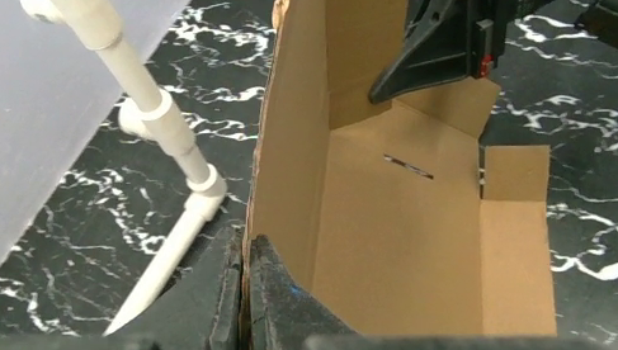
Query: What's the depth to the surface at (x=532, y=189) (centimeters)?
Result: The surface at (x=532, y=189) sits about 52.1 cm away.
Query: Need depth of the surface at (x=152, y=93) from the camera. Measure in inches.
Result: The surface at (x=152, y=93) sits about 17.7 in away.
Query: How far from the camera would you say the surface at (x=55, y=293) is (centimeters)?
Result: It's roughly 59.9 cm from the lens.
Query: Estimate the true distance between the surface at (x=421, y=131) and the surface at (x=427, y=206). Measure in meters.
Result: Roughly 0.075 m in a straight line.
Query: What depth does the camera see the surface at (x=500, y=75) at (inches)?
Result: I'd say 24.6 in.
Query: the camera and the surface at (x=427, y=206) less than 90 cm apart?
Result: yes
